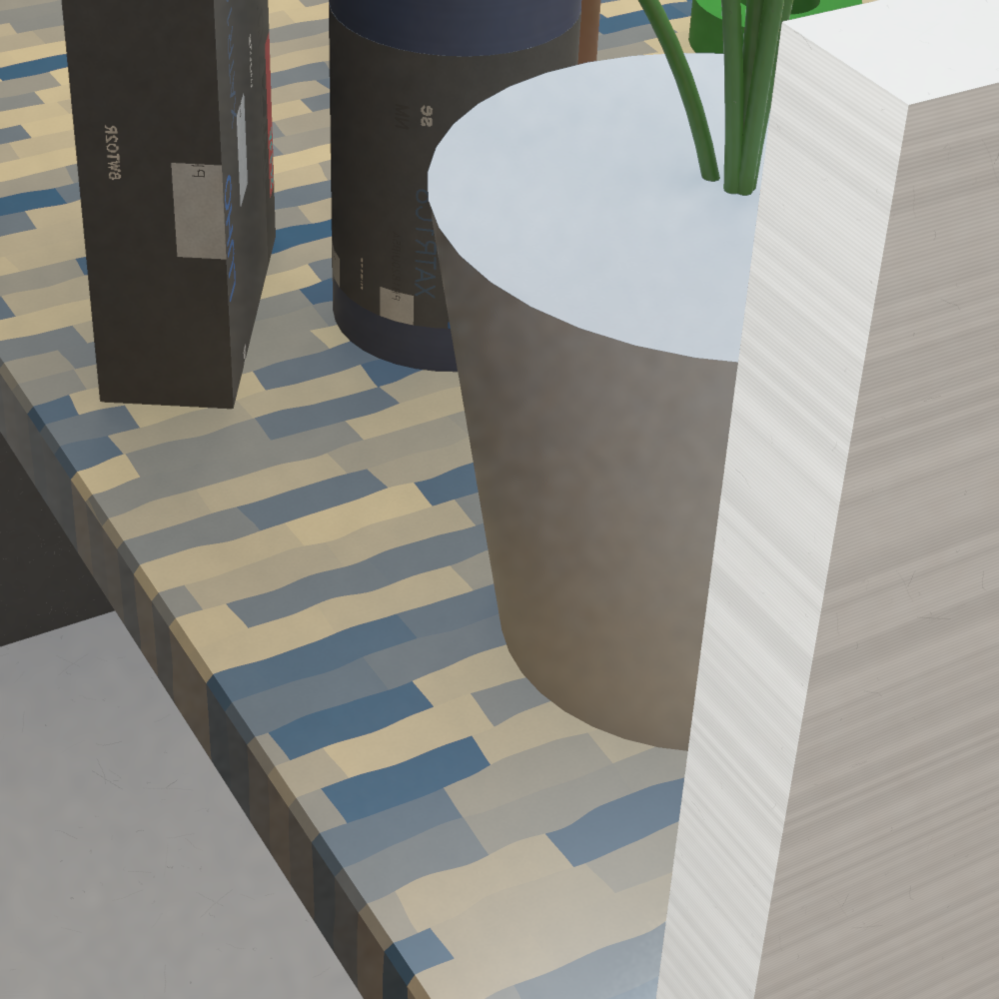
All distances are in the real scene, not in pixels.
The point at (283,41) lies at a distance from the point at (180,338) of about 242mm.
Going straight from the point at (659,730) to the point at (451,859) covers 60mm.
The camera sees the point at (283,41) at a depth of 777mm.
